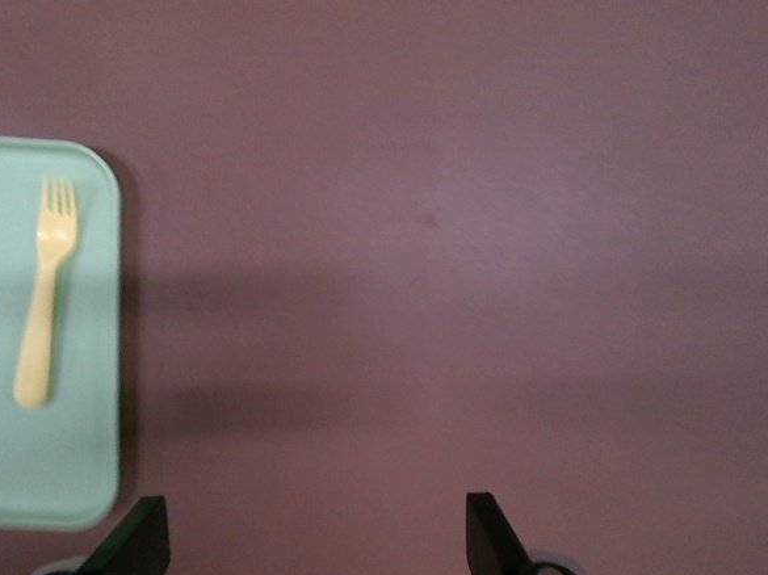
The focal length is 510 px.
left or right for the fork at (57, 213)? Left
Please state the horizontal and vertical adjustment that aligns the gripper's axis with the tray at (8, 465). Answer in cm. 23.6 cm to the left / 7.1 cm down
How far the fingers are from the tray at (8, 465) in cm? ~31.5 cm
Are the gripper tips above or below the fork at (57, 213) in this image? Below
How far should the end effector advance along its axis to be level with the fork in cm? ~19.4 cm
